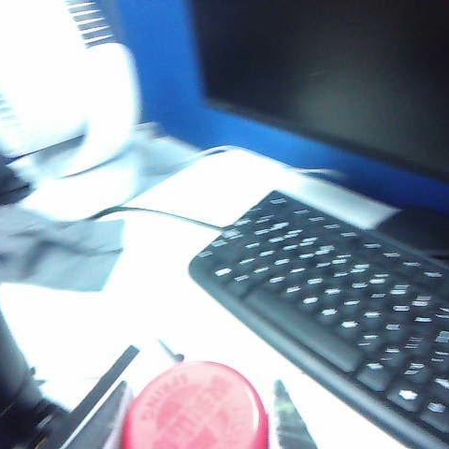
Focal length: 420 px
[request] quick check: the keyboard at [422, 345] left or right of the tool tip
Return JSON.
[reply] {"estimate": "right"}
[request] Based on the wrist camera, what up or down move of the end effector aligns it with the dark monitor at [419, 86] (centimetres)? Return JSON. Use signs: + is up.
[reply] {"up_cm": 1.2}
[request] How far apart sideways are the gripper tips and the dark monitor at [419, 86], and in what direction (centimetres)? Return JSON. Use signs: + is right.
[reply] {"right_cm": 12.2}
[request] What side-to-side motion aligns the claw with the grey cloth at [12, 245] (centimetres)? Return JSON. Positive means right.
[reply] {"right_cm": -22.4}
